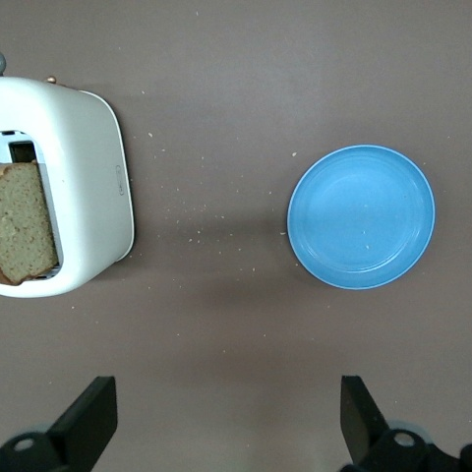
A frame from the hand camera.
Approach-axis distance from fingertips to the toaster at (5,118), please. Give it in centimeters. 20.8 cm
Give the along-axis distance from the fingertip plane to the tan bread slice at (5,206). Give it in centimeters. 17.7 cm
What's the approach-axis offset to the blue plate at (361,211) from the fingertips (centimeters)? 37.4 cm
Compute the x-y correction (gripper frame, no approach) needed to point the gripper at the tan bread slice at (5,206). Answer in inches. left by 8.3 in; up by 3.0 in
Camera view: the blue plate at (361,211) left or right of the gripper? right
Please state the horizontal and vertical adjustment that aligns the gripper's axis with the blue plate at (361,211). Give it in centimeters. right by 15.9 cm; up by 6.9 cm
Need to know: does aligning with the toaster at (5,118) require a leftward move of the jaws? yes
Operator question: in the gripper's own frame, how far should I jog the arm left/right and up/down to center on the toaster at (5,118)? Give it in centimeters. left by 22.6 cm; up by 16.0 cm
